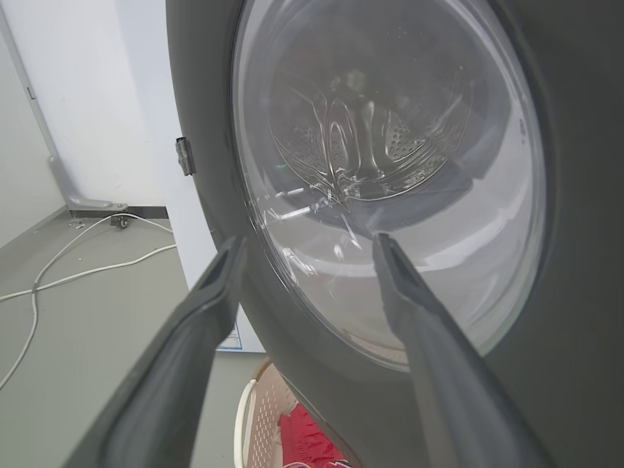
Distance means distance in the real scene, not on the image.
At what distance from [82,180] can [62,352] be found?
2.220 ft

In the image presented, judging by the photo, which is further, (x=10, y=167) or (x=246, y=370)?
(x=10, y=167)

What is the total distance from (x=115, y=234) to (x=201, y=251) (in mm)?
783

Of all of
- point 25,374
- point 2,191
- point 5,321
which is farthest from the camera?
point 2,191

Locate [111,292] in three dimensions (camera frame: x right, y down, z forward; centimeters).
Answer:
(-54.2, 15.9, 85.9)

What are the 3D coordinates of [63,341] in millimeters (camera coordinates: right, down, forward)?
(-574, 249, 727)

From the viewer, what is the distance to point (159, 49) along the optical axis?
0.351 meters

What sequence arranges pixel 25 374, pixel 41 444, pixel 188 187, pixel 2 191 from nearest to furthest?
pixel 188 187, pixel 41 444, pixel 25 374, pixel 2 191

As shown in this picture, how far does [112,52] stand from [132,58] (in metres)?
0.719

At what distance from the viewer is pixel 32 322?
775mm

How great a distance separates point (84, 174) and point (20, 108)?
263 mm

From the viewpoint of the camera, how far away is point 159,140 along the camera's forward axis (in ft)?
1.353

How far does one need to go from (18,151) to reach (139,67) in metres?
0.909

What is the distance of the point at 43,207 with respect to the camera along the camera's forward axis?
1.053 meters

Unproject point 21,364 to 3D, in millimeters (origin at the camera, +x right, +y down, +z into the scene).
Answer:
(-631, 283, 673)

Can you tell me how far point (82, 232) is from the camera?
1.127 metres

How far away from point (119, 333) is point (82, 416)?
7.98 inches

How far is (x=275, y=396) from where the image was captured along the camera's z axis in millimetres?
520

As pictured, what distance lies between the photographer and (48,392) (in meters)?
0.618

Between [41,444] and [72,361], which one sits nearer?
[41,444]

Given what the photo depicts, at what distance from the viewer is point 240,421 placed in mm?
388

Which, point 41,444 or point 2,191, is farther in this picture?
point 2,191

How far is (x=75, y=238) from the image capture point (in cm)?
109.4
